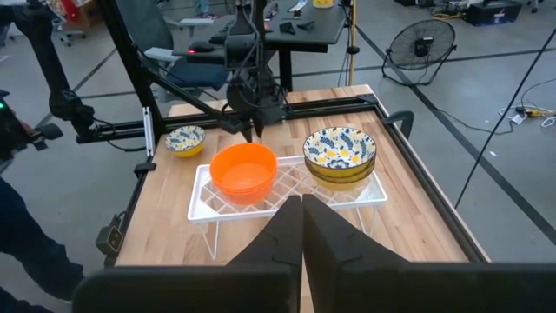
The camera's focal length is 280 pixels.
Find the distance between pixel x=31, y=158 and the camera. Report lengths in cm. Answer: Depth: 228 cm.
how far away is pixel x=376, y=222 from the camera in this shot
Report lengths in cm. Answer: Estimated at 63 cm.
how much behind pixel x=240, y=70 is pixel x=412, y=36
Report lengths in cm. Answer: Roughly 200 cm farther from the camera.
What's the difference between how far pixel x=55, y=199 is and how far pixel x=339, y=107 is from the camera (cm)? Answer: Approximately 96 cm.
How far from the camera would you say pixel x=519, y=177 is (cm)? Answer: Close to 176 cm.
Can you measure pixel x=519, y=177 to pixel x=240, y=70 (cm)? Answer: About 201 cm apart.
How far is pixel x=31, y=158 away from pixel x=55, y=199 (cm)? Answer: I get 67 cm.
